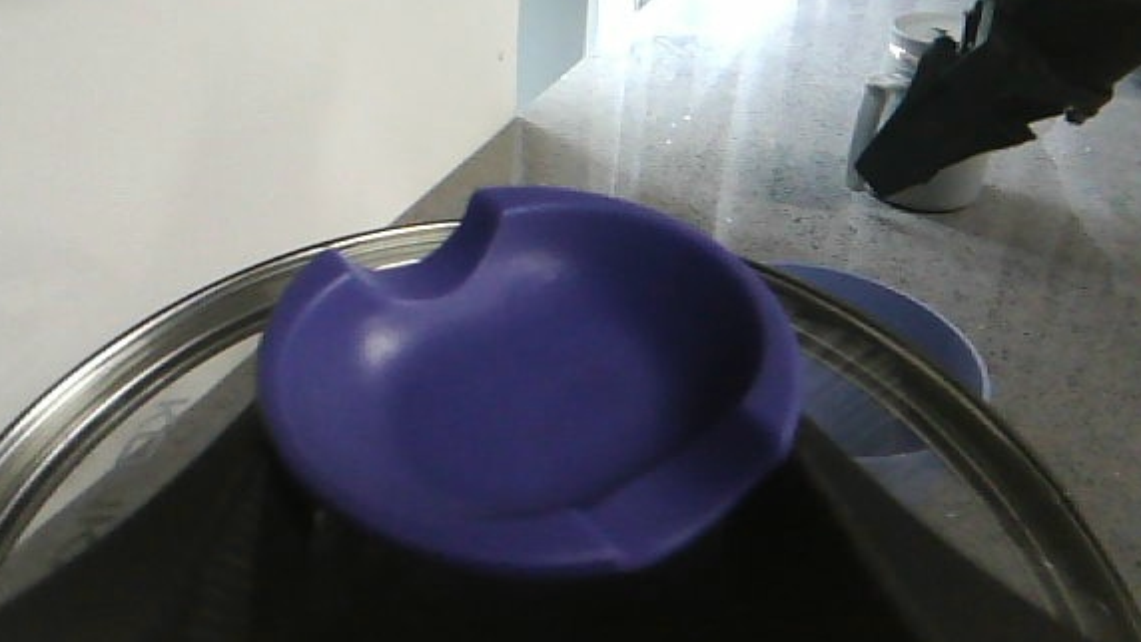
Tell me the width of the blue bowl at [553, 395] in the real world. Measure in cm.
5.8 centimeters, roughly.
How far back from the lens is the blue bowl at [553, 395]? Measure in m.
The camera is 0.118 meters from the blue bowl at [553, 395].
